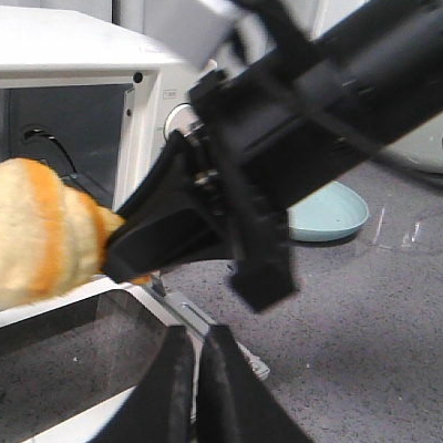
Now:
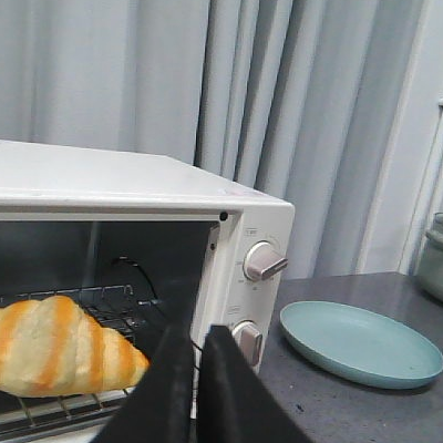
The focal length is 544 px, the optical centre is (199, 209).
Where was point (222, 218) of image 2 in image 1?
[136, 80]
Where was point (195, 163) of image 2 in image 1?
[113, 19]
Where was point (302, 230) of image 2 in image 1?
hidden
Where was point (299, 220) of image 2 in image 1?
hidden
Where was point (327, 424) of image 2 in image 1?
hidden
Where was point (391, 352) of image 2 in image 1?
[320, 207]
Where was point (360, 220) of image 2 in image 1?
hidden
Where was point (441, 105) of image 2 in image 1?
out of view
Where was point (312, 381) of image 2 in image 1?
hidden
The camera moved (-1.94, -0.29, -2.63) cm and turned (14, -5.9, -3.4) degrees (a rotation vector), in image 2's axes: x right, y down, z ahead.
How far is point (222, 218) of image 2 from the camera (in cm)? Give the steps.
In image 1: (136, 80)
Lens distortion: small
Without the rotation = (136, 80) rotated by (-14, 5.9, 3.4) degrees = (197, 214)
Parallax in x = 197 - 222 = -25 px
Pixels from centre = 197 - 199 = -2 px
Depth = (focal length * move right - pixels from centre * move ahead) / parallax = (544 * (-1.94) - (-2) * (-2.63)) / (-25) = (-1055.36 - 5.26) / (-25) = -1060.62 / (-25) = 42.4 cm
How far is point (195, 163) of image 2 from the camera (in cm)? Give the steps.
In image 1: (113, 19)
Lens distortion: small
Without the rotation = (113, 19) rotated by (-14, 5.9, 3.4) degrees = (180, 157)
Parallax in x = 180 - 195 = -15 px
Pixels from centre = 180 - 199 = -19 px
Depth = (focal length * move right - pixels from centre * move ahead) / parallax = (544 * (-1.94) - (-19) * (-2.63)) / (-15) = (-1055.36 - 49.97) / (-15) = -1105.33 / (-15) = 73.7 cm
